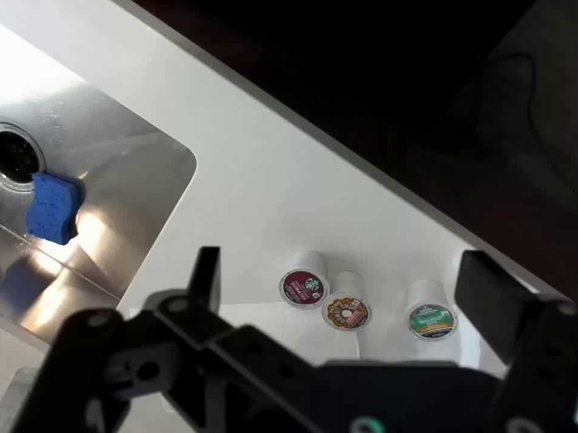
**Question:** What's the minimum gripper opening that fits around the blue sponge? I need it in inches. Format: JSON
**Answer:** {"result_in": 3.1}

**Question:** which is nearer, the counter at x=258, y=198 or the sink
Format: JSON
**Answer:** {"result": "counter"}

